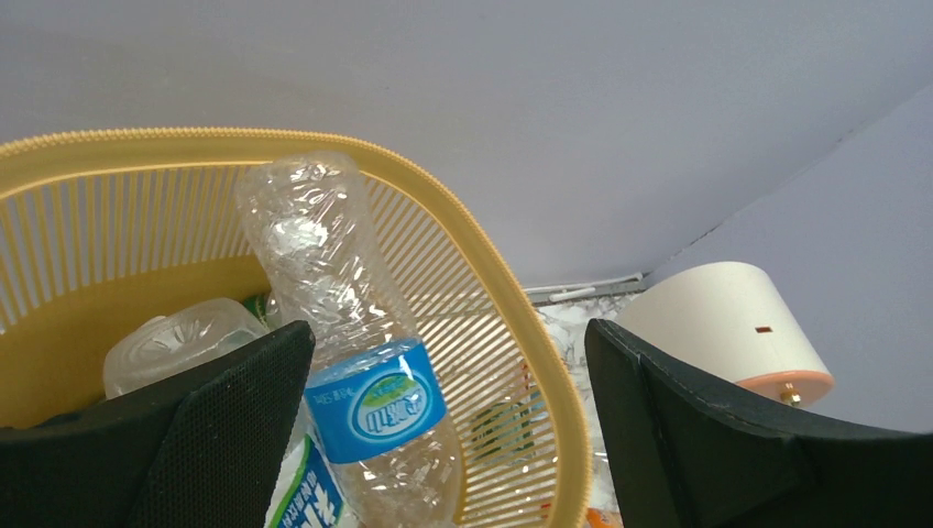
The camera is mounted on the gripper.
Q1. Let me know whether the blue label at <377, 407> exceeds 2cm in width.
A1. Yes

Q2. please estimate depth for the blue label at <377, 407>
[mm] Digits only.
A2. 215

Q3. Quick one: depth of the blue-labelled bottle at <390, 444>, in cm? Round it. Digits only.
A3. 22

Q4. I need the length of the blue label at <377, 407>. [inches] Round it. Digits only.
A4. 2

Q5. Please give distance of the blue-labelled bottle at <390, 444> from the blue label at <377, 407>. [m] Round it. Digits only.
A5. 0.02

